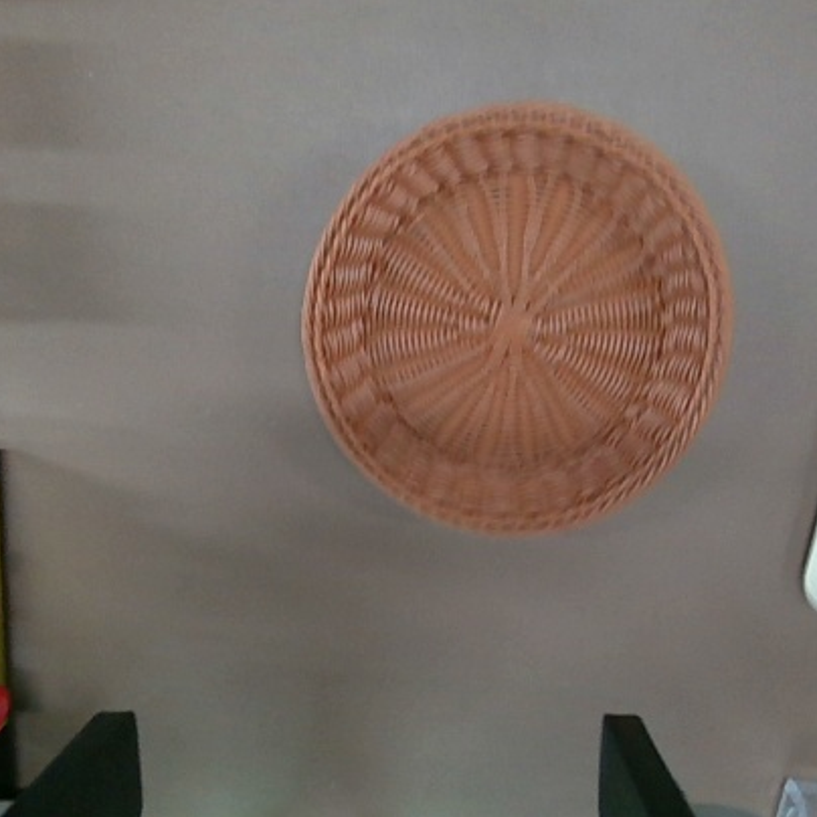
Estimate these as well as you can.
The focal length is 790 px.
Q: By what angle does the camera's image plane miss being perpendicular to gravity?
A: 12°
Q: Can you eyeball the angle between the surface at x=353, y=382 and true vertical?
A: 37°
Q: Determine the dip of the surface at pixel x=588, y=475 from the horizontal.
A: 49°
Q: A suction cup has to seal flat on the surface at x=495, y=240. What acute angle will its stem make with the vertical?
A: 2°
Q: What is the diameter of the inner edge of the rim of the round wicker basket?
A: 27 cm
